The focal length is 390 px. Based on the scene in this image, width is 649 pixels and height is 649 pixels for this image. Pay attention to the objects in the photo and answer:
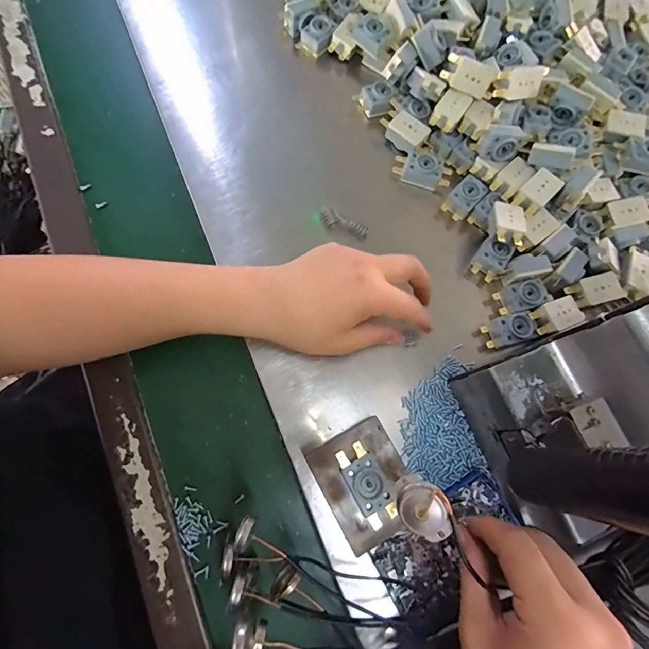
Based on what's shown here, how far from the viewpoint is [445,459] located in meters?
0.324

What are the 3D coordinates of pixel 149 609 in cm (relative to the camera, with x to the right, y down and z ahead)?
(-13.2, 21.5, 29.5)

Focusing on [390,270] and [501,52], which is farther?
[501,52]

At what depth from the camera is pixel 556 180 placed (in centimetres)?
37.0

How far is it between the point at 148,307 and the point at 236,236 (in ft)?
0.384

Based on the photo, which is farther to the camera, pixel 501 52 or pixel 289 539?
pixel 501 52

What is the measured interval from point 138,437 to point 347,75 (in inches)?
17.44

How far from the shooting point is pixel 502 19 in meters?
0.425

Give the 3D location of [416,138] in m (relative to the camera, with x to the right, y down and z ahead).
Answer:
(0.094, -0.190, 0.399)

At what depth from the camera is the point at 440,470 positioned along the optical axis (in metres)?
0.322

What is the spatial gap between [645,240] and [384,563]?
393 millimetres

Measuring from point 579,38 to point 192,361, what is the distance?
1.705ft

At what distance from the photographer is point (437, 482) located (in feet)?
1.046

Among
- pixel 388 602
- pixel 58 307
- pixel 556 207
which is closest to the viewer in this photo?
pixel 58 307

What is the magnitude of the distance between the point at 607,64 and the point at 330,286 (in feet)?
1.362

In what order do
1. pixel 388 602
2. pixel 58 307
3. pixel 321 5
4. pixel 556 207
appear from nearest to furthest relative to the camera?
pixel 58 307 → pixel 388 602 → pixel 556 207 → pixel 321 5

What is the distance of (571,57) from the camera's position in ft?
1.333

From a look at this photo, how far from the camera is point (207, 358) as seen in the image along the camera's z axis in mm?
357

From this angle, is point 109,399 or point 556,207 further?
point 556,207

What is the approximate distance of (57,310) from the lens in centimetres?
27.5

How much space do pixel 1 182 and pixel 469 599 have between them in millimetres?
990

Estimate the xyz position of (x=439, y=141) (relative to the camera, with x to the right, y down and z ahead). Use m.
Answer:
(0.119, -0.189, 0.405)

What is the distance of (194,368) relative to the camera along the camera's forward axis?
1.164 ft
